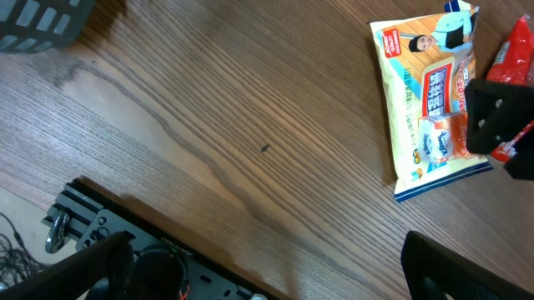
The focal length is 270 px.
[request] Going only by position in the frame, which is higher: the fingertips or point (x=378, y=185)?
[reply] point (x=378, y=185)
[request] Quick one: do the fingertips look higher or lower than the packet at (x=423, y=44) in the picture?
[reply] lower
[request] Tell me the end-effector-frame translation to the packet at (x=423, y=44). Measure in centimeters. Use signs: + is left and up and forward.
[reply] (-16.7, +4.8, +23.7)
